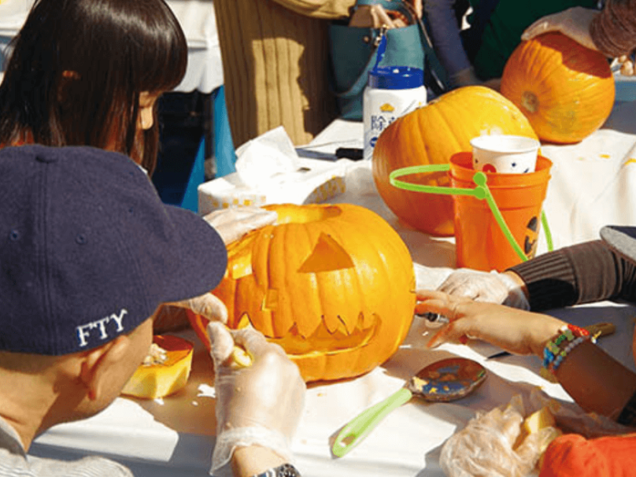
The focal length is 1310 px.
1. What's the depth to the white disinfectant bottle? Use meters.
That's 2.36 metres.
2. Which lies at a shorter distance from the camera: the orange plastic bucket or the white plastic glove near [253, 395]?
Going with the white plastic glove.
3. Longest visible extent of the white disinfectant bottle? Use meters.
around 0.19 metres
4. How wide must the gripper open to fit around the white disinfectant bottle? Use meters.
Best guess: 0.09 metres.
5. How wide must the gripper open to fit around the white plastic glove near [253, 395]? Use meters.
It measures about 0.11 metres.
